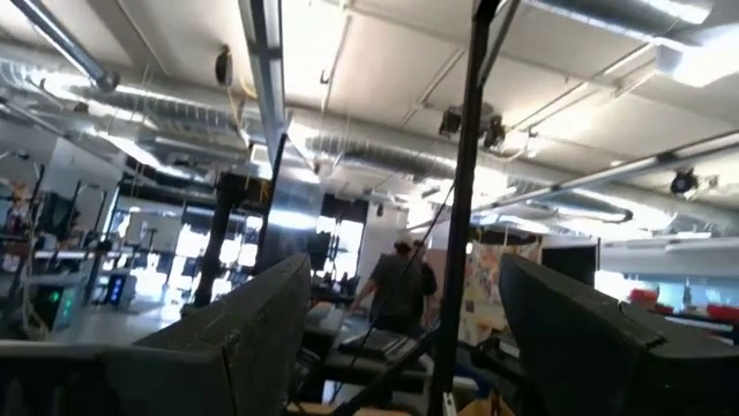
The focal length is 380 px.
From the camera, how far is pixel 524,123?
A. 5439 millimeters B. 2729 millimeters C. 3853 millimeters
C.
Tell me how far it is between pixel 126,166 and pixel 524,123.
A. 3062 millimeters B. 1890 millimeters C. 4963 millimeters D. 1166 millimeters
C.
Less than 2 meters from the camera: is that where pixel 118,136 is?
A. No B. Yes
A.
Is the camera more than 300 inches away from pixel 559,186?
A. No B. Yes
A.
